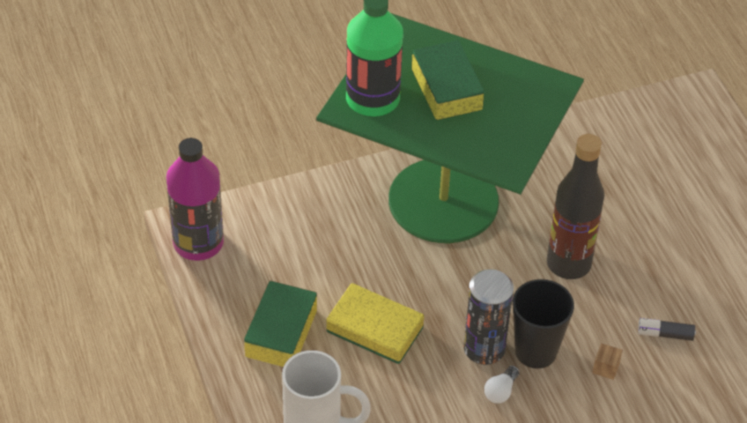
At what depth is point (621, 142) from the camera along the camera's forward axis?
248.9 cm

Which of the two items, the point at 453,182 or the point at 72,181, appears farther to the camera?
the point at 72,181

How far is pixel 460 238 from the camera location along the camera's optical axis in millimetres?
2360

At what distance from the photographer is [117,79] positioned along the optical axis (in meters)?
3.471

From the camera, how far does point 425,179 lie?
7.959 ft

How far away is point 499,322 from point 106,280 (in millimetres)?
1163

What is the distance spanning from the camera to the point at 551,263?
2.328m

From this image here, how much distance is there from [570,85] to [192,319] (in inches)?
22.29

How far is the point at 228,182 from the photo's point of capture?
330.5cm

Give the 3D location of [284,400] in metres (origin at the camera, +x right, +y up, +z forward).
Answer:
(-0.104, -0.222, 2.101)

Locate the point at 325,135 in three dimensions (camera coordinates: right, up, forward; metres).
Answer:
(-0.091, 0.144, 3.388)

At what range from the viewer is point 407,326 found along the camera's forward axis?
88.20 inches

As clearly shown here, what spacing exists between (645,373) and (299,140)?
128.4 centimetres

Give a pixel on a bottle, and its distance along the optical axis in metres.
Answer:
(577, 213), 2.229 metres

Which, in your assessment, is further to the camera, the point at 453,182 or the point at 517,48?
the point at 517,48

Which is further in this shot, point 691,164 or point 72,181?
point 72,181

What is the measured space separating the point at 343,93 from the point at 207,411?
2.945 ft

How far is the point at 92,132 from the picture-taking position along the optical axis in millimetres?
3379
